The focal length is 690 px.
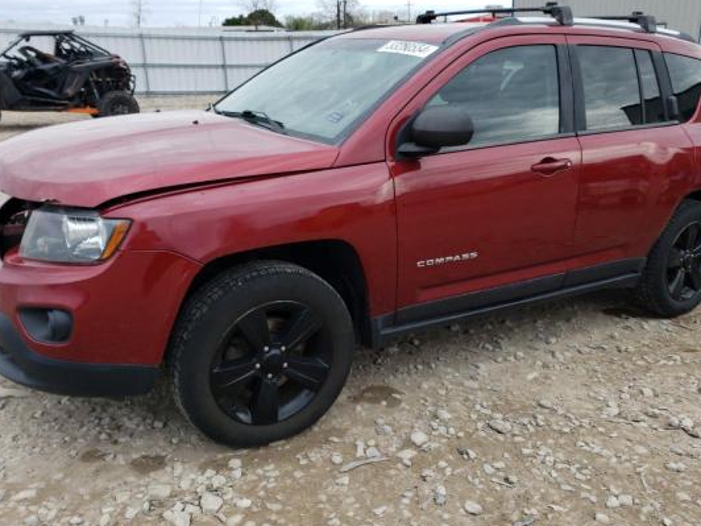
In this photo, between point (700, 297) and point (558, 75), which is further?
point (700, 297)

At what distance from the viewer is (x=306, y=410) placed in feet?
9.52

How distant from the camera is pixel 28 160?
107 inches

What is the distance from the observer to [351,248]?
9.32ft

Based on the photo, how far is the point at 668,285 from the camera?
413 centimetres

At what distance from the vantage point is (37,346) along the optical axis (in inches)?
95.5

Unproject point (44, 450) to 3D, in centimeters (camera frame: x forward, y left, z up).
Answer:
(284, 125, -76)

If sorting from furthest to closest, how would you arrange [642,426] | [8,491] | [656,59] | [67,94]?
1. [67,94]
2. [656,59]
3. [642,426]
4. [8,491]

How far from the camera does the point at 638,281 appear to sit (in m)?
4.03

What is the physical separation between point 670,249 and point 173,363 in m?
2.93

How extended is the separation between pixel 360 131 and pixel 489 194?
0.69m

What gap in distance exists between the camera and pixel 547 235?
3.37 meters

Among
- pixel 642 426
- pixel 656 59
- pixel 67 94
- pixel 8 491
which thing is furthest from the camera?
pixel 67 94

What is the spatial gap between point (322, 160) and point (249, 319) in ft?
2.27

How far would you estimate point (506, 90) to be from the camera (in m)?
3.26

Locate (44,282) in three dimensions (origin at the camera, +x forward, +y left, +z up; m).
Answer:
(2.37, 1.05, -0.07)

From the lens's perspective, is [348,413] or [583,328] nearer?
[348,413]

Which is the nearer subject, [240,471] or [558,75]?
[240,471]

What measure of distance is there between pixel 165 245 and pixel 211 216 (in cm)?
19

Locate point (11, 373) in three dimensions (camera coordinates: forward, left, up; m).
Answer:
(2.53, 1.24, -0.40)

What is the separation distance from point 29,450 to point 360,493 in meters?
1.37

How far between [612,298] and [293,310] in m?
2.70

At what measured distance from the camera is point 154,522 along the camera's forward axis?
2452 mm
